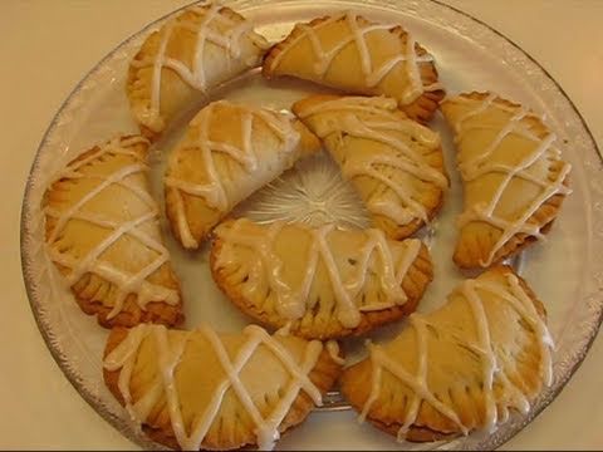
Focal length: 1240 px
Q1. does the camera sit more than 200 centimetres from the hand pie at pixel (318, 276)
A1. no

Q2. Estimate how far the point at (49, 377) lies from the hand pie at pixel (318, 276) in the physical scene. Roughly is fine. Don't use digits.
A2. fifteen centimetres

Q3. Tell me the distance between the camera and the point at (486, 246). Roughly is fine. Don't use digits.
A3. sixty-seven centimetres

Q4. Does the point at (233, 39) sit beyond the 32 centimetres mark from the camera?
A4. yes

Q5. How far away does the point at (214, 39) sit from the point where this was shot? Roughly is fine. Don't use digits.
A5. seventy-two centimetres

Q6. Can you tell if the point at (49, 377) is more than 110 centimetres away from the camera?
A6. no

